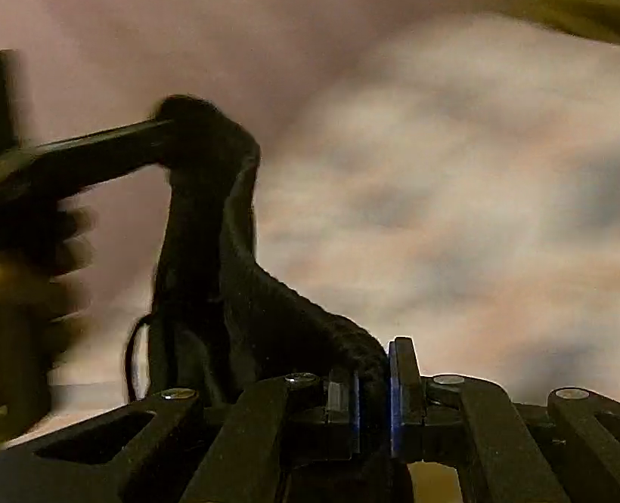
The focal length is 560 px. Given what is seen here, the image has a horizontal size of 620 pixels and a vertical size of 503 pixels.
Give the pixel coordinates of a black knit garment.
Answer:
(223, 235)

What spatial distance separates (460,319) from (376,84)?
863mm

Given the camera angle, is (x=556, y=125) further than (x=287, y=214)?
No

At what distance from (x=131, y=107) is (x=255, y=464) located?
1841mm

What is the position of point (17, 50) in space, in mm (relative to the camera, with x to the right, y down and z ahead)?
(-932, -605, 1518)

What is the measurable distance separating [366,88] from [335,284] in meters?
0.690

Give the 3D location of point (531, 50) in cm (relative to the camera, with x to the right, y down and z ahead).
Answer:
(44.1, -40.7, 102.5)

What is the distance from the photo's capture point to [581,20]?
203.5 centimetres

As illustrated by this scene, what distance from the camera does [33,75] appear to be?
5.172 ft

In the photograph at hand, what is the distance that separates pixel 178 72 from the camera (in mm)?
1751

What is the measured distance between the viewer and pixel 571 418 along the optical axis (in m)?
0.077

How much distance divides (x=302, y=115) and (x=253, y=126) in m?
0.173

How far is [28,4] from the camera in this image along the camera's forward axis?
145.7 centimetres

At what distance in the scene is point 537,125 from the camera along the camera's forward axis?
797 mm

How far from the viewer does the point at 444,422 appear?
9.1 centimetres

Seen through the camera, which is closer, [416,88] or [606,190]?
[606,190]

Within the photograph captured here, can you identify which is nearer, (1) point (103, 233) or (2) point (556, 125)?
(2) point (556, 125)

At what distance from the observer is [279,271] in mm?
1105
